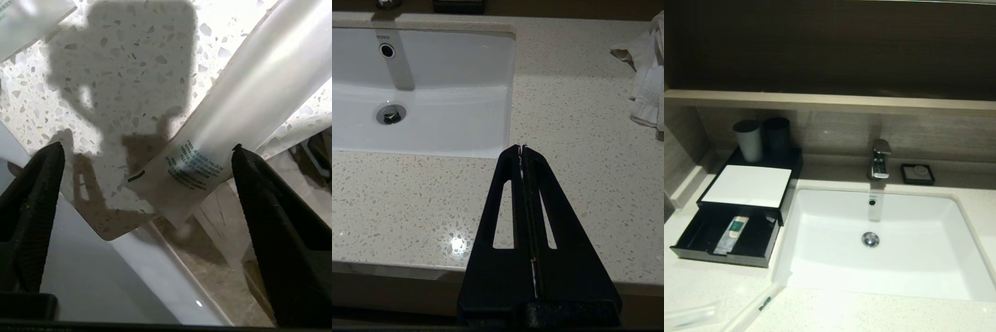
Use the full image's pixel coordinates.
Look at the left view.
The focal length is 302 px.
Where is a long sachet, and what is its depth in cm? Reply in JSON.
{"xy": [243, 92], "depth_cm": 12.3}
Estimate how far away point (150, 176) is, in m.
0.148
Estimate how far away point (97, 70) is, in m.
0.136
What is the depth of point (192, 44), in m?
0.128
